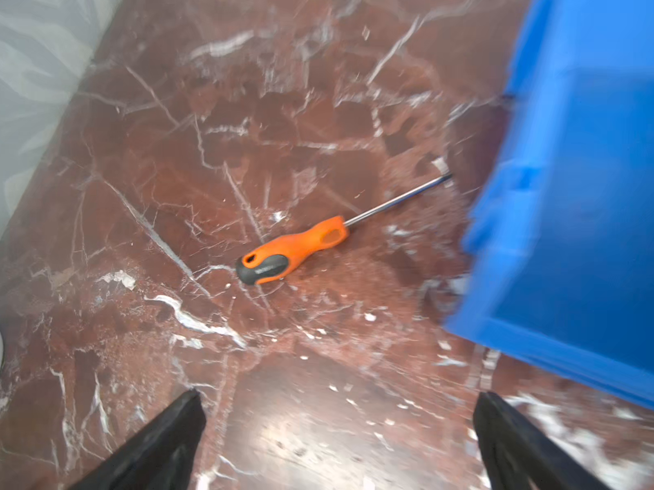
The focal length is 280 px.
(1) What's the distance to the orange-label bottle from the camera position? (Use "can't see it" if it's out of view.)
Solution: can't see it
(2) What's the straight distance from the bin at x=611, y=212 over to the surface at x=308, y=159? (Use "can't see it" if it's out of view.)
Solution: ~24.8 centimeters
(3) Estimate the distance from the camera to the screwdriver. (Use "can't see it" if it's out of view.)
Solution: ~23.0 centimeters
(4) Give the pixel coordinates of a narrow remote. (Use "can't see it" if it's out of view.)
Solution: can't see it
